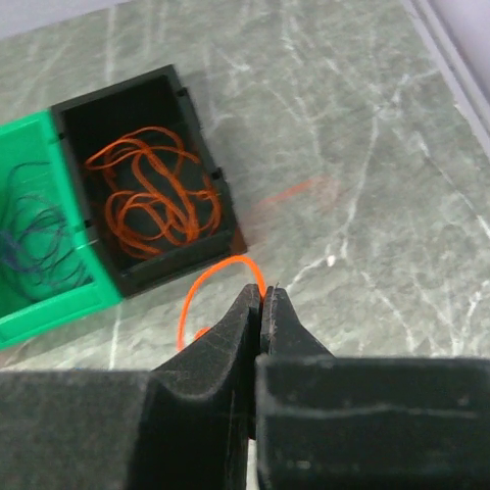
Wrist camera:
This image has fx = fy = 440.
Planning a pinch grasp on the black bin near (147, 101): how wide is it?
That'd be about 0.116 metres.

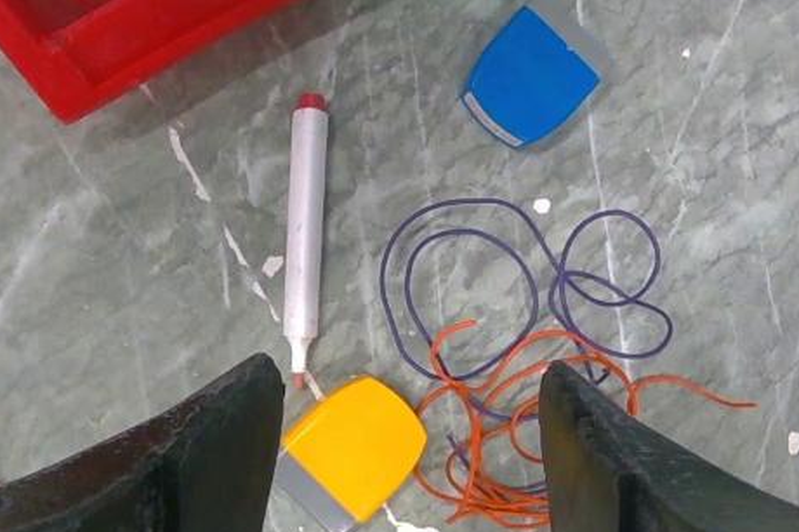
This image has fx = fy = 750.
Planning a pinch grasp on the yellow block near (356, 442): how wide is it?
That'd be about 0.042 metres.

